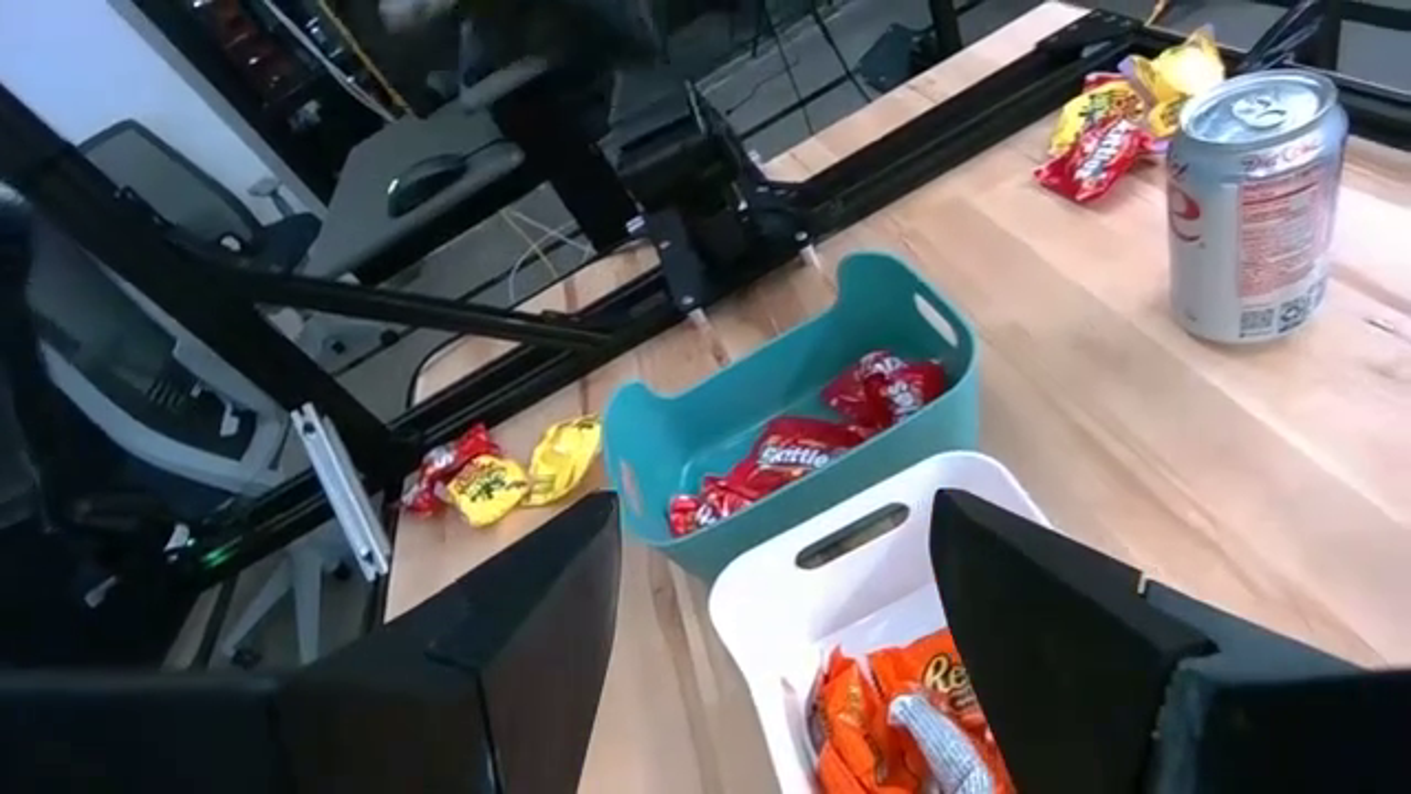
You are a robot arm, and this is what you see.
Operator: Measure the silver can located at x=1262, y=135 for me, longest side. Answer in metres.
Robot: 0.127
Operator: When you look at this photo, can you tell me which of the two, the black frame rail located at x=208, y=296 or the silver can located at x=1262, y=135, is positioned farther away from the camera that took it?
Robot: black frame rail
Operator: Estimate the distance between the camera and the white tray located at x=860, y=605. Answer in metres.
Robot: 0.352
